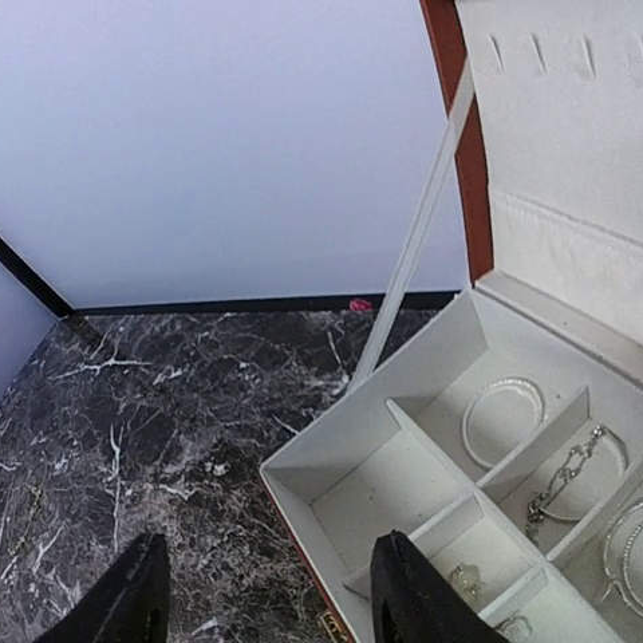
(1) find the forward offset of the cream-lined tray at (383, 465) from the fingertips along the approach axis
A: 8.0 centimeters
B: 14.7 centimeters
C: 49.9 centimeters
D: 27.1 centimeters
Solution: B
(2) Give the horizontal offset in the image from the fingertips to the cream-lined tray at (383, 465).
A: right by 7.2 centimeters
B: left by 7.2 centimeters
Solution: A
